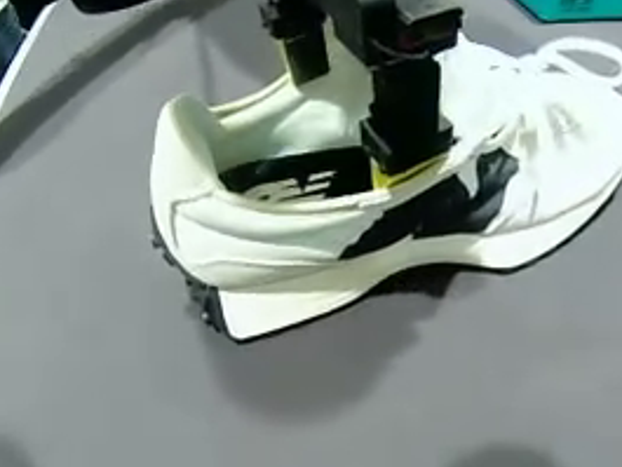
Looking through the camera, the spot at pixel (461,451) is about 21.0 centimeters away.
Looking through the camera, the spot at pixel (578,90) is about 25.8 centimeters away.
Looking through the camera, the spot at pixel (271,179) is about 27.6 centimeters away.
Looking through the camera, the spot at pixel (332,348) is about 25.8 centimeters away.
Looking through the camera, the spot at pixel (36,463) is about 25.3 centimeters away.
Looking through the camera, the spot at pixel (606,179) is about 25.4 centimeters away.
